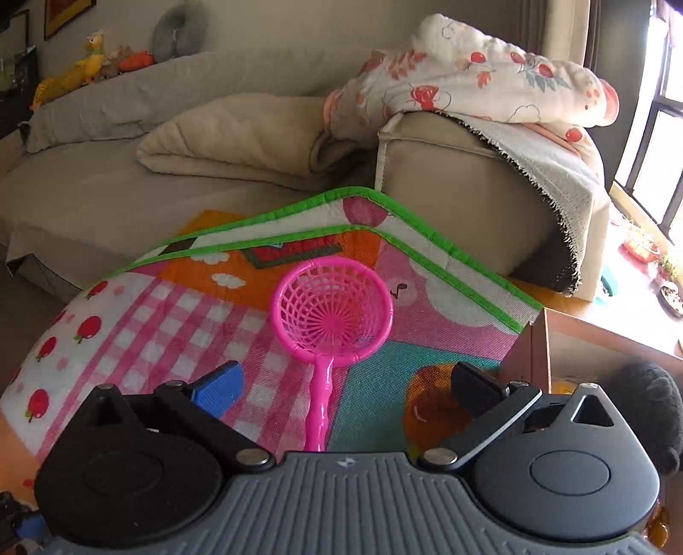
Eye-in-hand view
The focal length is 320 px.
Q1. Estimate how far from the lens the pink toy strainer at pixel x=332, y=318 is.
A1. 22.1 cm

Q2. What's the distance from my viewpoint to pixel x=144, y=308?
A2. 23.3 cm

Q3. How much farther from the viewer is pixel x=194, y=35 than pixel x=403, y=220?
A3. 50.3 cm

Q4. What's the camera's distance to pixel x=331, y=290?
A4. 23.4 cm

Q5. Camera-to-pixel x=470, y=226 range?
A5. 29.9 cm

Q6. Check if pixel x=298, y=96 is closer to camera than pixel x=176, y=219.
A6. no

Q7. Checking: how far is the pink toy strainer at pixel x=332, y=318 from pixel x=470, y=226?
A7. 17.6 cm

